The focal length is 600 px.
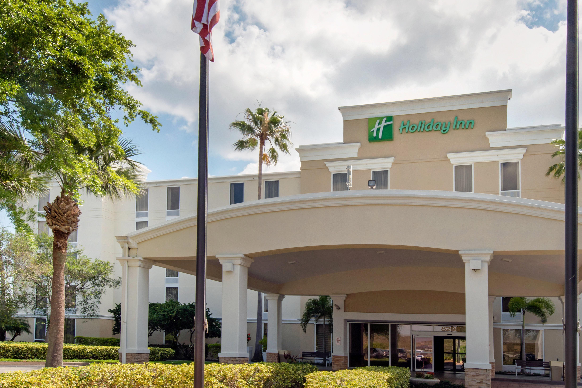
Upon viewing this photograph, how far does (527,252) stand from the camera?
15.3m

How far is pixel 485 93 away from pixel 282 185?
16.4 meters

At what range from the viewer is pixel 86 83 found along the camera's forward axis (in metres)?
15.0

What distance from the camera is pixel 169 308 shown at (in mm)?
39016

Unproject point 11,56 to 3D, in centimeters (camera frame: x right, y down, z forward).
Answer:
(-638, -318, 1444)

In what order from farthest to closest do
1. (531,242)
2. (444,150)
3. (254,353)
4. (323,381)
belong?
1. (254,353)
2. (444,150)
3. (531,242)
4. (323,381)

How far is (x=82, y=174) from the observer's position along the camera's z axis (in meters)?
15.5

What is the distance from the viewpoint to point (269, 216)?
1748 centimetres

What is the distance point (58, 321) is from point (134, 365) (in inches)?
371

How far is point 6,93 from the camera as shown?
45.9 ft

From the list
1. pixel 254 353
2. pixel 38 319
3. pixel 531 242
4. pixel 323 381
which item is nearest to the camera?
pixel 323 381

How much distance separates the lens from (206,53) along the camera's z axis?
10.8 m

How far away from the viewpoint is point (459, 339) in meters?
28.8

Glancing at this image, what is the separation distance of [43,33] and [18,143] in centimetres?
318

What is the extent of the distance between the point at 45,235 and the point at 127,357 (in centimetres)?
1740

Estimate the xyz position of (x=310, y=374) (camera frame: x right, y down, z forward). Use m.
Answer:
(0.46, 4.00, 13.49)

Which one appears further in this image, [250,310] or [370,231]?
[250,310]

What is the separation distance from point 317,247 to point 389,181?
16423 millimetres

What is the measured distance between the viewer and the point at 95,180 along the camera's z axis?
52.5 feet

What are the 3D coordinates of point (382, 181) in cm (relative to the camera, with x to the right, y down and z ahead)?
(510, -70, 3297)

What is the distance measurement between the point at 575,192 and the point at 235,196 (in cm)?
3553

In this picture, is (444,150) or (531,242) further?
(444,150)
